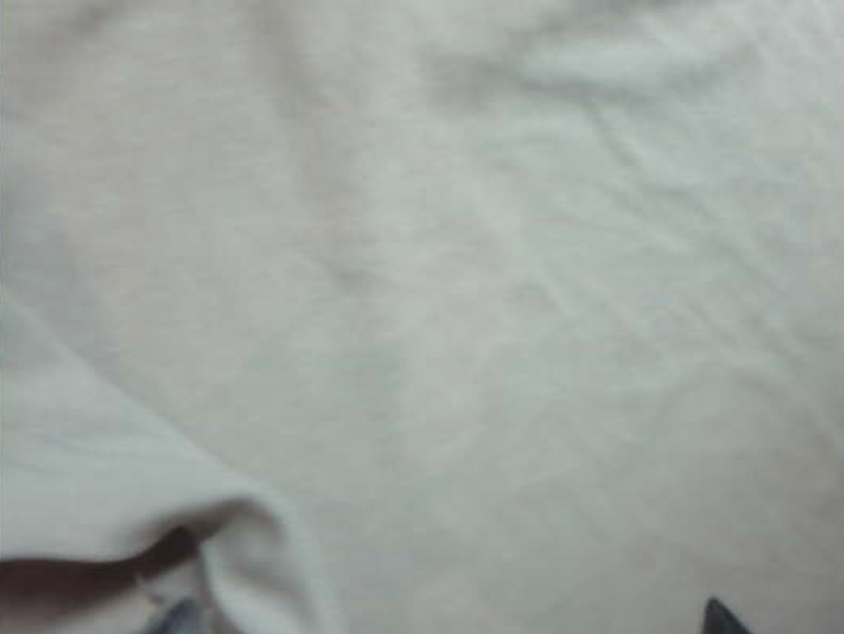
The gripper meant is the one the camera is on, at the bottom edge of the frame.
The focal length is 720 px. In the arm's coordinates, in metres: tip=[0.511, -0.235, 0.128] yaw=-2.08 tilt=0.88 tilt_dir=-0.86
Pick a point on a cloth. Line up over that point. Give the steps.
Cloth: pixel (583, 272)
Going straight down, the gripper lands at: (342, 595)
Offset right in the image ~ 0.056 m
Offset up in the image ~ 0.084 m
Image right, in the arm's axes = (cos(yaw), sin(yaw)) = (cos(-2.08), sin(-2.08)) = (-0.487, -0.873)
Image up, in the arm's axes = (-sin(yaw), cos(yaw)) = (0.873, -0.487)
Move = offset right * image right + offset up * image up = 0.056 * (-0.487, -0.873) + 0.084 * (0.873, -0.487) = (0.046, -0.090) m
Goal = tip + move = (0.511, -0.235) + (0.046, -0.090) = (0.557, -0.325) m
Length of the move = sqrt(0.046**2 + (-0.090)**2) = 0.101 m
Lined up to begin with (within 0.02 m)? 0.101 >= 0.02, so no
